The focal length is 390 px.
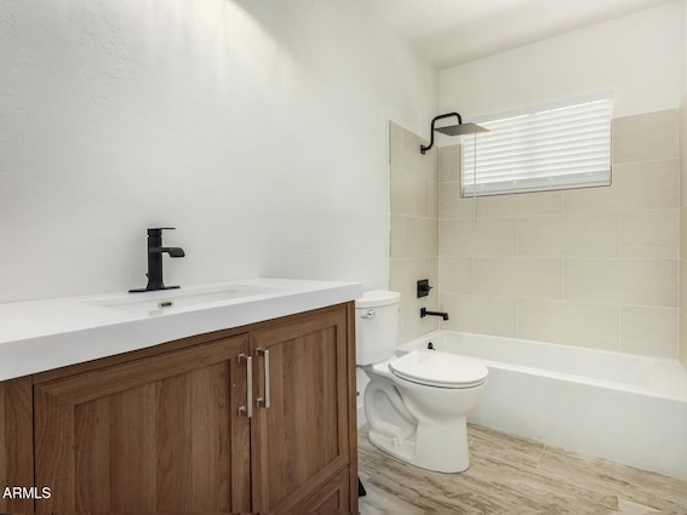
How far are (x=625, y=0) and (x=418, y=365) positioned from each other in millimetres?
2472

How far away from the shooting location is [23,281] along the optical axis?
43.6 inches

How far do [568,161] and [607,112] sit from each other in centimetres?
37

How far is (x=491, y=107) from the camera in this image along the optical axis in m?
2.97

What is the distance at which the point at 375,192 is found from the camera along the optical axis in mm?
2484

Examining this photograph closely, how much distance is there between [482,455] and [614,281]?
1.44m

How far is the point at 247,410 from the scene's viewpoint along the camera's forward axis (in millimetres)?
1038

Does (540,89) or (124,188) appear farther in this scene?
(540,89)

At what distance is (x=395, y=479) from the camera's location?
1.86 meters

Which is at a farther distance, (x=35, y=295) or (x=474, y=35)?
(x=474, y=35)

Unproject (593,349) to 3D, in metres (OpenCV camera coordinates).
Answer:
(1.67, 0.62, 2.59)

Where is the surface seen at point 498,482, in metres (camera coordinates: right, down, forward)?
(0.71, 1.04, 1.80)

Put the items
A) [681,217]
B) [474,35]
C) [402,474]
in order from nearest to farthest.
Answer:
[402,474]
[681,217]
[474,35]

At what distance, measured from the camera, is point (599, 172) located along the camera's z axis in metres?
2.58

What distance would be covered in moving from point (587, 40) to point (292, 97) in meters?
2.09

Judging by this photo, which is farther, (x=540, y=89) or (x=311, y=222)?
(x=540, y=89)

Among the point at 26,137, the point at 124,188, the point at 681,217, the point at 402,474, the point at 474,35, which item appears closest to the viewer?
the point at 26,137

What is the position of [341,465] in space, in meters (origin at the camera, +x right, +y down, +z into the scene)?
(-0.01, 0.75, 1.41)

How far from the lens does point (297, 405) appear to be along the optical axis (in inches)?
47.8

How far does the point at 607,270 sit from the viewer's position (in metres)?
2.55

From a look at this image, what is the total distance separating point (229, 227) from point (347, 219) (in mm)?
798

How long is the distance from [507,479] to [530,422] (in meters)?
0.49

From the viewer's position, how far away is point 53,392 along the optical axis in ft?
2.31
